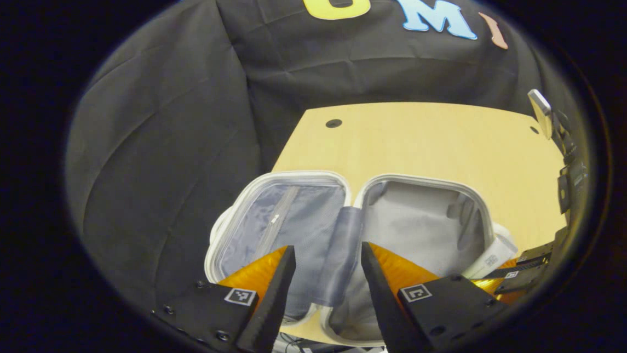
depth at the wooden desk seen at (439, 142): 0.397 meters
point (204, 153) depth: 0.727 meters
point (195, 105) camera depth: 0.631 meters
